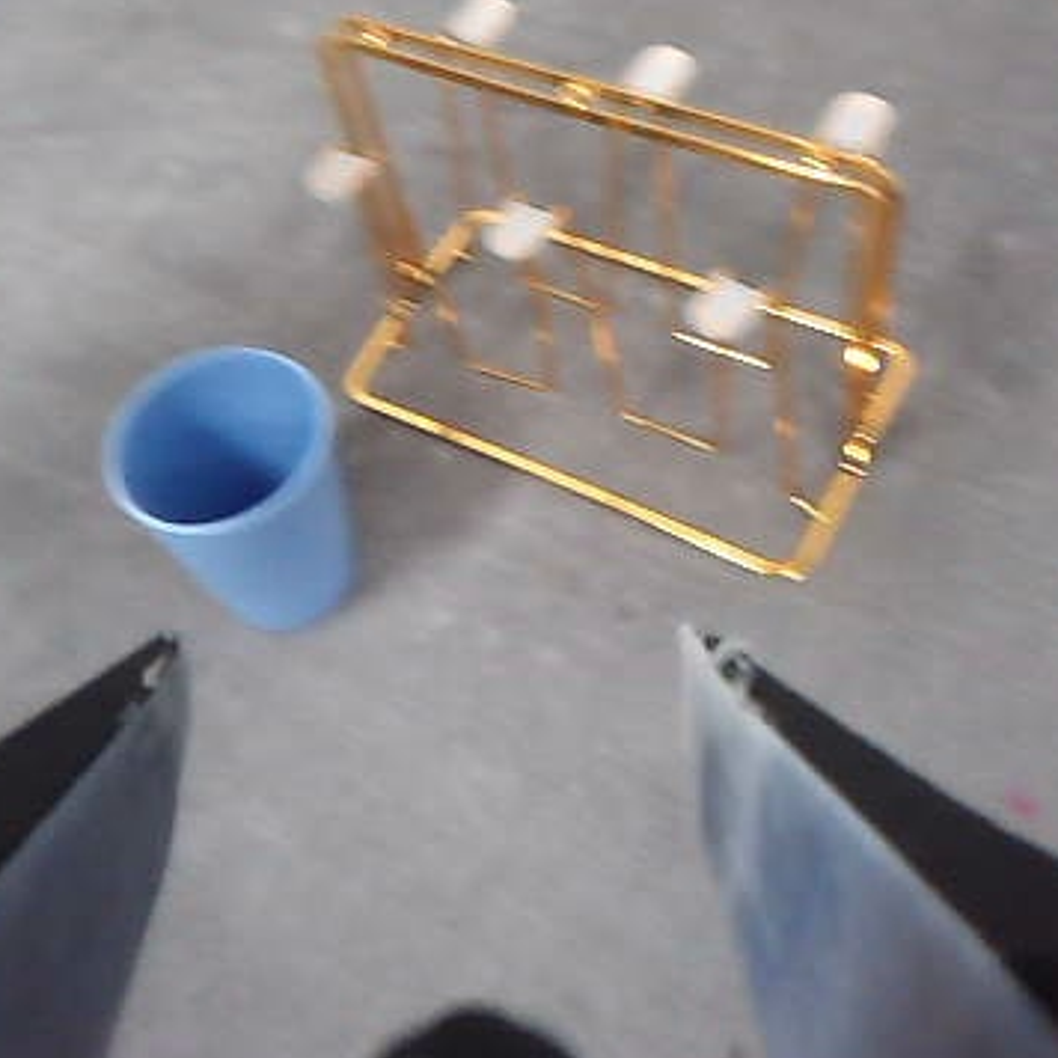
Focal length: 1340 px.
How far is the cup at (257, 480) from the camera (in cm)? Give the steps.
Physical size ≈ 11.4 cm
Opposite edges: (151, 377), (352, 571)
Size in pixels = √((352 − 151)² + (571 − 377)²) = 279 px
Distance from the camera = focal length × physical size / size in pixels = 1340 × 11.4 / 279 = 54.8 cm
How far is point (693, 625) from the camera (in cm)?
53.5
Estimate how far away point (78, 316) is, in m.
0.685
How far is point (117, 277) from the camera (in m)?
0.696
